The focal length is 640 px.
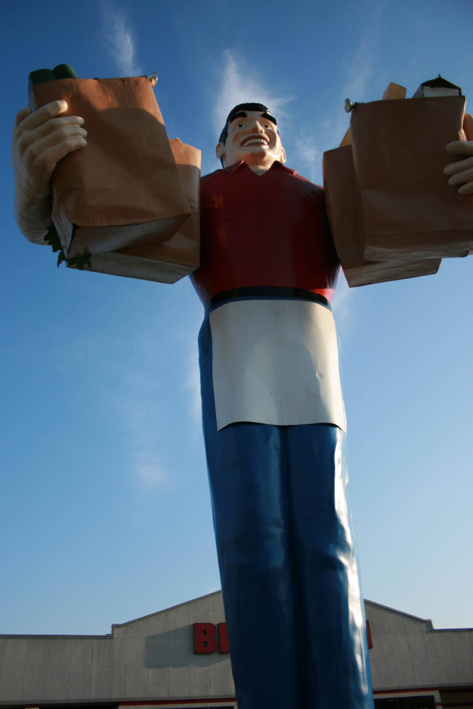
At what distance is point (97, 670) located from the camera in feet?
60.2

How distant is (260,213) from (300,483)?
67.5 inches

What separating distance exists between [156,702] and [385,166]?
18729 millimetres

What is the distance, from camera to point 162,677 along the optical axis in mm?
18703

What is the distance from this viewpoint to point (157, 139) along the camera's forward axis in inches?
136

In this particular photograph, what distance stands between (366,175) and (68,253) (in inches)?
67.6

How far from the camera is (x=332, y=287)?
4.12 metres

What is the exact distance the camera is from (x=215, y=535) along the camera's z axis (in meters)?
3.38

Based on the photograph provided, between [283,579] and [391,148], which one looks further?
[391,148]

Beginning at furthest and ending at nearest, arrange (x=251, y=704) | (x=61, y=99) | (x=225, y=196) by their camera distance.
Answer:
1. (x=225, y=196)
2. (x=61, y=99)
3. (x=251, y=704)

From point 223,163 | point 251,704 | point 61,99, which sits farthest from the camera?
point 223,163

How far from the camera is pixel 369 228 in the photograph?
11.6 feet

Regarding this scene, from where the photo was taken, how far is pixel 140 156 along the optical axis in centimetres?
341

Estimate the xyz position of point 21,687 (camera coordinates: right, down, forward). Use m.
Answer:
(-5.96, 9.24, 17.62)

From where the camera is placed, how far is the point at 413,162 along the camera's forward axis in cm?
361

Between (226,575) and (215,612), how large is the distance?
59.7 ft

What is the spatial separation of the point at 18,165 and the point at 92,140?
16.7 inches

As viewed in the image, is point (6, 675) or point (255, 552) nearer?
point (255, 552)

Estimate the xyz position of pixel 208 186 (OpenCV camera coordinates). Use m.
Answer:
(-0.18, -1.10, 4.19)

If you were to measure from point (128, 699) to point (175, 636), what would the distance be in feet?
7.03

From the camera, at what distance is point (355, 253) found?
3.80m

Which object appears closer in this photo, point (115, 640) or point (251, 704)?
point (251, 704)

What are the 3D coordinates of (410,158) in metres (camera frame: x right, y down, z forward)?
(0.99, -1.11, 3.62)
